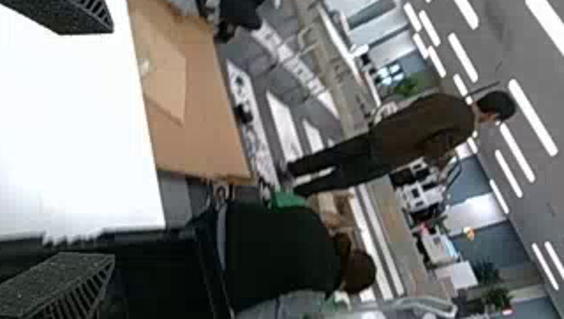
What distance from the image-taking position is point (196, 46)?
8.752 feet

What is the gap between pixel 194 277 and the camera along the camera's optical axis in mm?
454

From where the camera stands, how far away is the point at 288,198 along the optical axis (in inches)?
108.09

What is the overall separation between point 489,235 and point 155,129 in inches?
346.83

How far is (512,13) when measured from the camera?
15.713 feet

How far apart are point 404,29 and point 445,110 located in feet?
14.34

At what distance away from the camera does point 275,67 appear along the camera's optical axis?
460.6 cm

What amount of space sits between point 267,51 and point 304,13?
247.3cm

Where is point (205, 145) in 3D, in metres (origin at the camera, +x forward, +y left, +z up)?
(2.269, 0.463, 0.085)

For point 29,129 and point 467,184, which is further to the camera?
point 467,184

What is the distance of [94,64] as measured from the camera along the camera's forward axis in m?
0.61

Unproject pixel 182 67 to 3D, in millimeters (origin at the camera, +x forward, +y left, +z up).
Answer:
(2378, 638, 585)

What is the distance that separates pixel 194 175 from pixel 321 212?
1646mm

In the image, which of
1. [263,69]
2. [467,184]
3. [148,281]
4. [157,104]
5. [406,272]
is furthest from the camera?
[467,184]

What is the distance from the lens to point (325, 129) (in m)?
5.62

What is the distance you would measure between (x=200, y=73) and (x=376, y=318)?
1.87m

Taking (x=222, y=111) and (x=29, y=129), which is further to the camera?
(x=222, y=111)

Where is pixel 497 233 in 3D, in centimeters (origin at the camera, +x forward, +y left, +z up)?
(878.6, -470.5, -161.3)

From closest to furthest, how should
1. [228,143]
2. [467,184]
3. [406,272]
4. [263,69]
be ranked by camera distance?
[228,143]
[263,69]
[406,272]
[467,184]

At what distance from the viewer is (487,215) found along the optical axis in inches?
347.45

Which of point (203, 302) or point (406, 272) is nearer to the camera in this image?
point (203, 302)

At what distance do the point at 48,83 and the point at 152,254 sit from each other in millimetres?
283

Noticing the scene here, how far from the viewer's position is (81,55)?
0.59 metres
